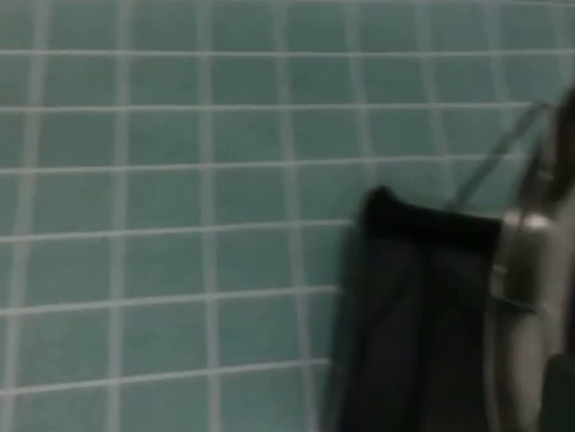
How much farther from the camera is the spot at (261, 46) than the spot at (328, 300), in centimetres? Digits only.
8.5
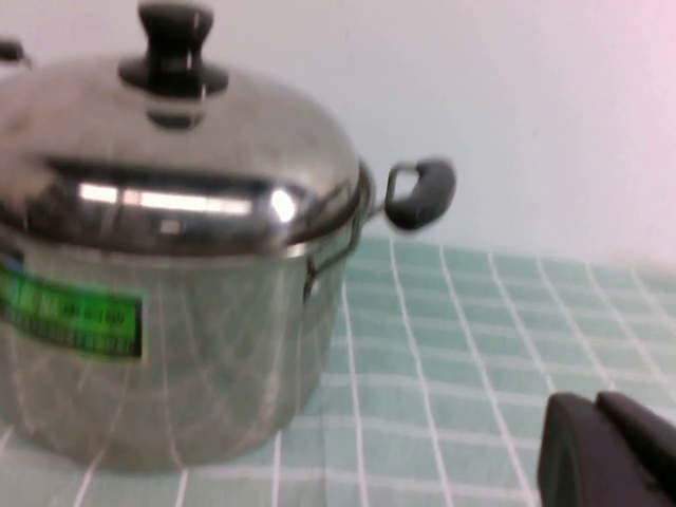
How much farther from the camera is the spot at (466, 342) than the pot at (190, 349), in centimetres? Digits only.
17.8
